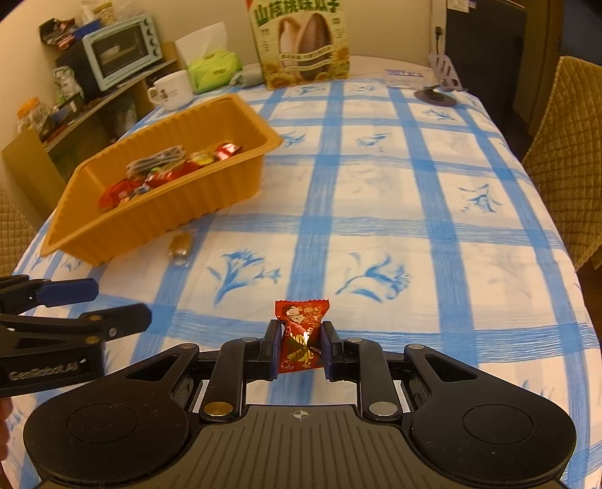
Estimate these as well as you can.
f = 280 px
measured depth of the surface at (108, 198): 0.307 m
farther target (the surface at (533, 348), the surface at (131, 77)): the surface at (131, 77)
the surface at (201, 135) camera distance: 0.367 m
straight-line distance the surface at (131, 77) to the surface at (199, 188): 1.218 m
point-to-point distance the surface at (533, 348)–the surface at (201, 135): 0.463 m
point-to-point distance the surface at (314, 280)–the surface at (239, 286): 0.061 m
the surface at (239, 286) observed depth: 0.224 m
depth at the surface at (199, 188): 0.244 m
